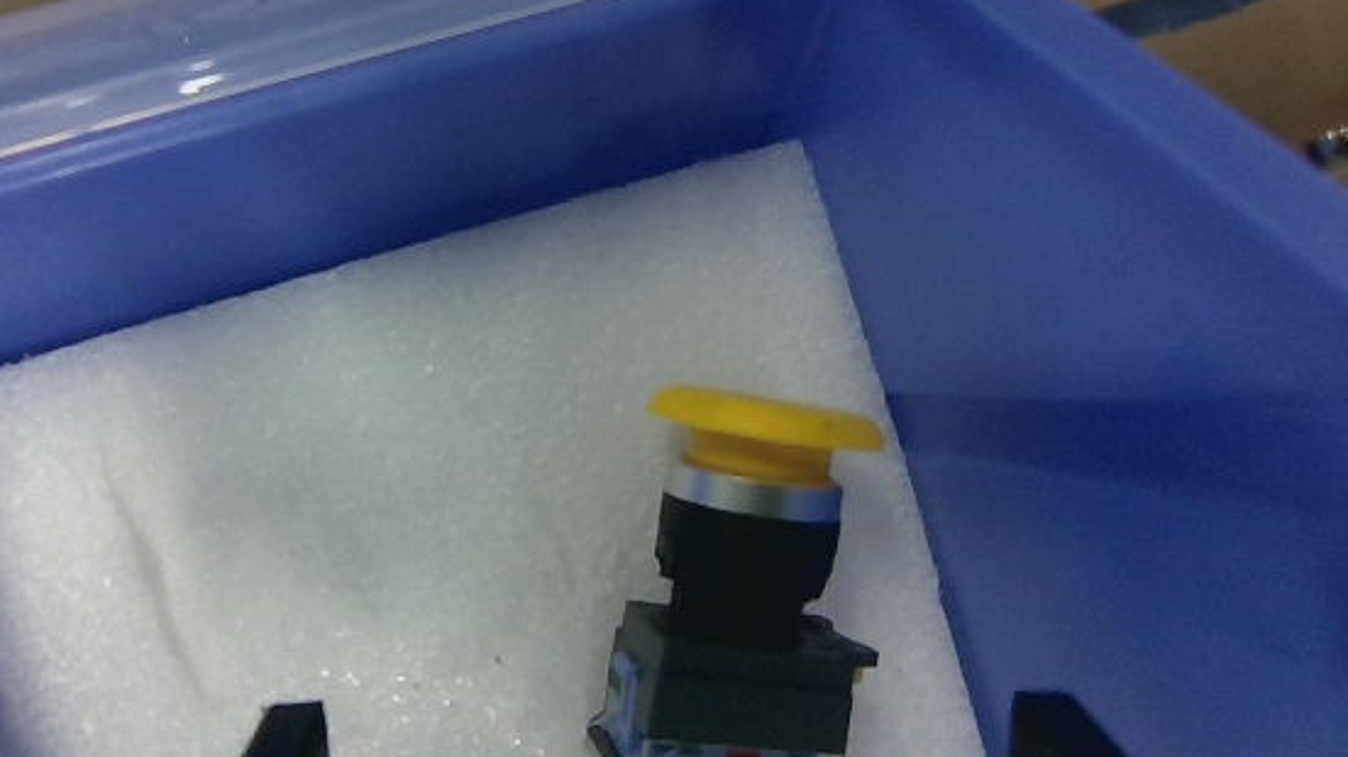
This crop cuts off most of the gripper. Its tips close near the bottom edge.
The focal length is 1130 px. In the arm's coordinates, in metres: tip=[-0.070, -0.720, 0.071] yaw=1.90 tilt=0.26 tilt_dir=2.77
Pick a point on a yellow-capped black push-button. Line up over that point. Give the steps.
Yellow-capped black push-button: pixel (743, 672)
Where the gripper would land: (645, 712)
Gap right in the picture ≈ 0.016 m
Gap up in the picture ≈ 0.005 m
Picture right, in the arm's axes = (cos(yaw), sin(yaw)) = (cos(1.90), sin(1.90)) = (-0.323, 0.946)
Picture up, in the arm's axes = (-sin(yaw), cos(yaw)) = (-0.946, -0.323)
Move = gap right × picture right + gap up × picture up = 0.016 × (-0.323, 0.946) + 0.005 × (-0.946, -0.323) = (-0.010, 0.014) m
Target = tip + move = (-0.070, -0.720) + (-0.010, 0.014) = (-0.080, -0.706) m
Length of the move = √((-0.010)² + 0.014²) = 0.017 m
Already lined up (within 0.02 m)? 0.017 < 0.02, so yes
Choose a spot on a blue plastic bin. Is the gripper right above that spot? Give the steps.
Blue plastic bin: pixel (1007, 101)
Where the gripper would land: (645, 712)
Gap right in the picture ≈ 0.043 m
Gap up in the picture ≈ 0.085 m
Picture right, in the arm's axes = (cos(yaw), sin(yaw)) = (cos(1.90), sin(1.90)) = (-0.323, 0.946)
Picture up, in the arm's axes = (-sin(yaw), cos(yaw)) = (-0.946, -0.323)
Move = gap right × picture right + gap up × picture up = 0.043 × (-0.323, 0.946) + 0.085 × (-0.946, -0.323) = (-0.094, 0.013) m
Target = tip + move = (-0.070, -0.720) + (-0.094, 0.013) = (-0.164, -0.707) m
Length of the move = √((-0.094)² + 0.013²) = 0.095 m
Lined up (within 0.02 m)? 0.095 ≥ 0.02, so no
